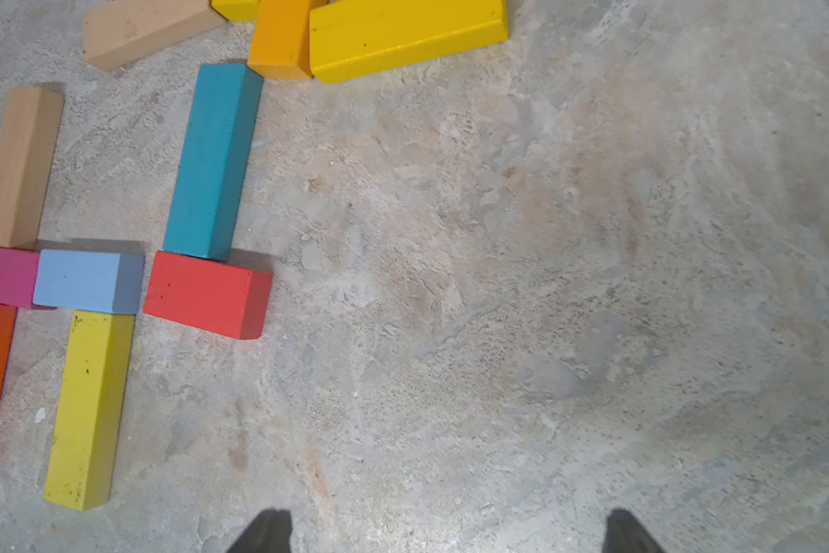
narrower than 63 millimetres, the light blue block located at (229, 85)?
yes

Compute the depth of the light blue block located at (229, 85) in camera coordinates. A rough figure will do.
Maybe 25 centimetres.

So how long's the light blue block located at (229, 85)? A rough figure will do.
9 centimetres end to end.

